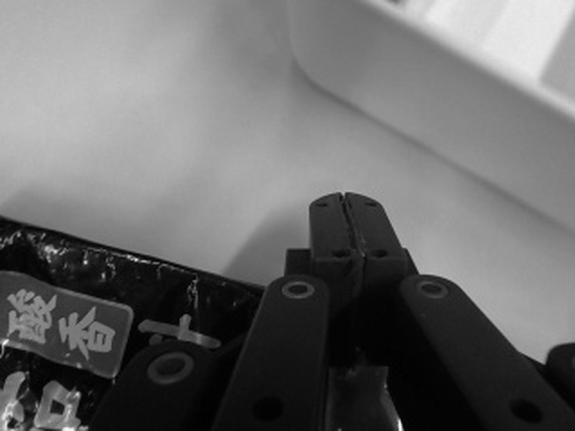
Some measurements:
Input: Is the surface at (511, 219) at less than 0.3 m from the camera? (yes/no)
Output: yes
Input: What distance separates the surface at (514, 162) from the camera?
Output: ~0.099 m
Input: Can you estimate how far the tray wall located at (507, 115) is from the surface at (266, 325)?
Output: ~0.069 m
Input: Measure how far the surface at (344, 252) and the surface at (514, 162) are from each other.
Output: ~0.057 m
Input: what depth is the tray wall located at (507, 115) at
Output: ~0.084 m
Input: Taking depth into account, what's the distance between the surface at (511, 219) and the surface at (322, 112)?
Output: ~0.071 m
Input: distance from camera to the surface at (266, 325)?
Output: ~0.062 m
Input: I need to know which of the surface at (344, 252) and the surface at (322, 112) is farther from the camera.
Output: the surface at (322, 112)
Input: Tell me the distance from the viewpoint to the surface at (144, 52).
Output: ~0.133 m
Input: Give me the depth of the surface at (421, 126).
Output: ~0.111 m
